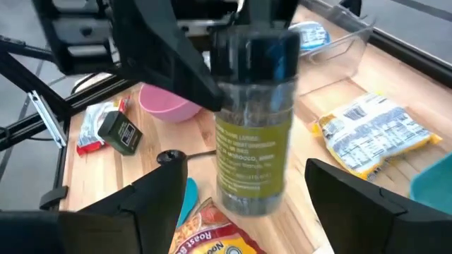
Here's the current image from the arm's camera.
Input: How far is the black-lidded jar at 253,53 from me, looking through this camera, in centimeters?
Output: 9.5 centimeters.
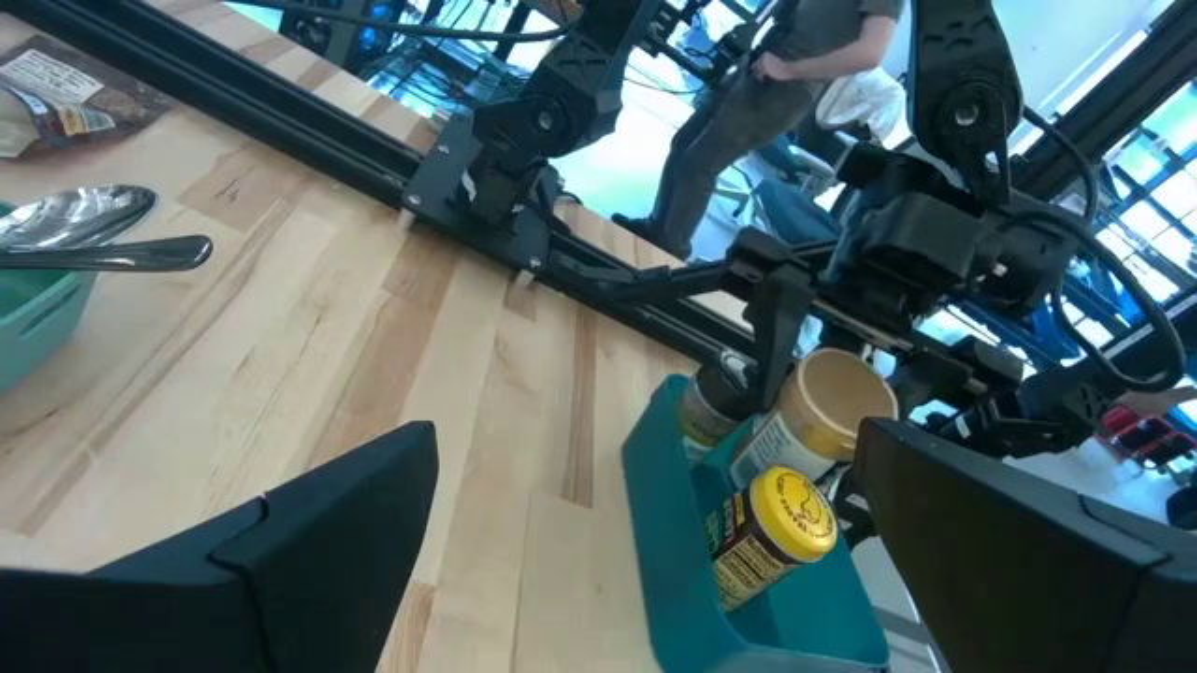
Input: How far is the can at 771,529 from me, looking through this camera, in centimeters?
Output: 30.3 centimeters.
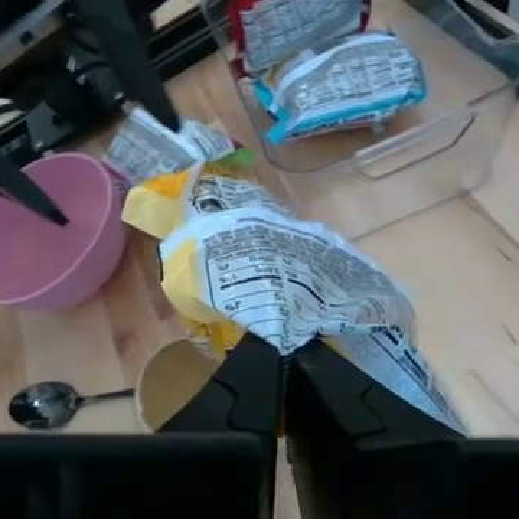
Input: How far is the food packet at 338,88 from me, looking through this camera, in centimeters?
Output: 37.9 centimeters.
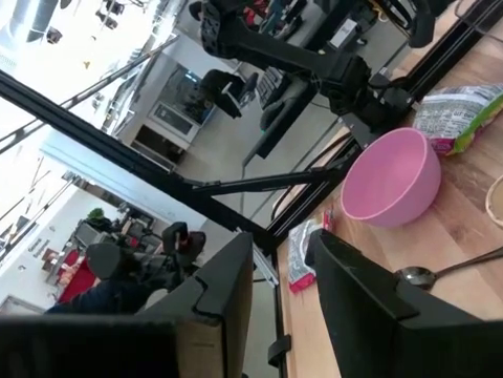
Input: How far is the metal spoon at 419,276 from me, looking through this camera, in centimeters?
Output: 40.3 centimeters.
